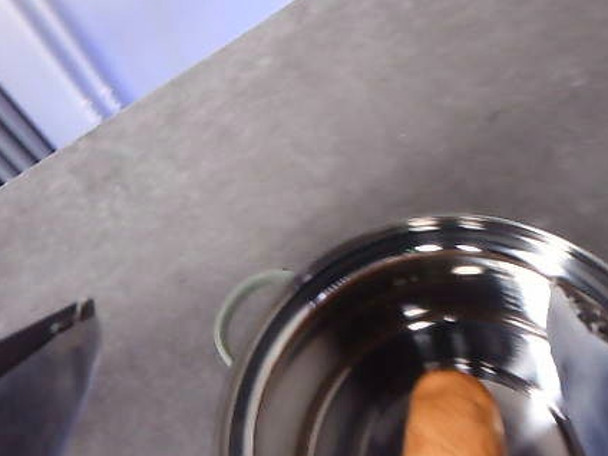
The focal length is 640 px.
Is the potato at pixel (453, 452) in excess of 50 cm from the lens?

no

At what distance from the camera does pixel (440, 187) appear?

Approximately 56.6 cm.

which one closer to camera, pixel (311, 287) or pixel (380, 184)?

Pixel (311, 287) is nearer.

